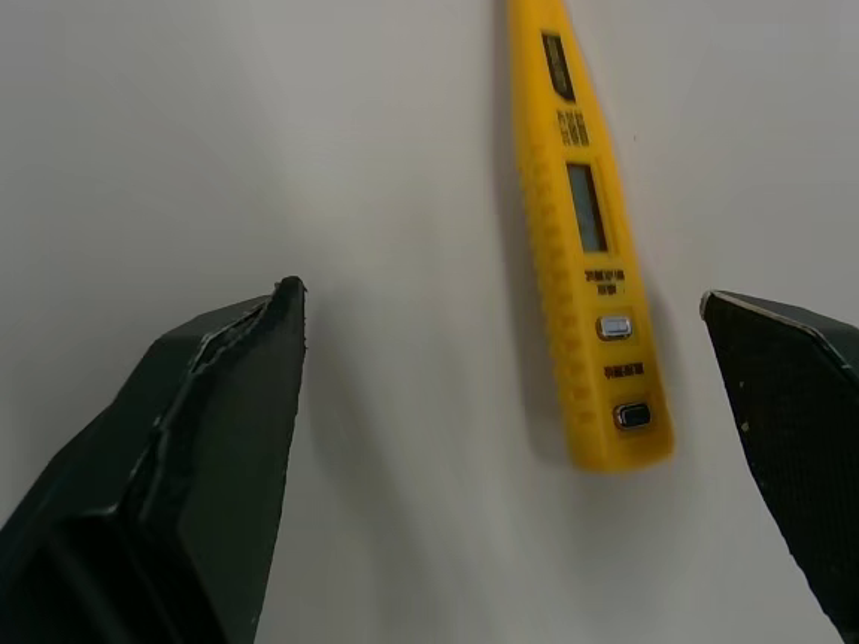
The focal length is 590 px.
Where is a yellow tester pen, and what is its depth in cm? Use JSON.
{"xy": [618, 421], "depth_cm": 9.6}
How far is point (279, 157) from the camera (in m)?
0.104
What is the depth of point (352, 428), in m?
0.097
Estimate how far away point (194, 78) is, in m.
0.105
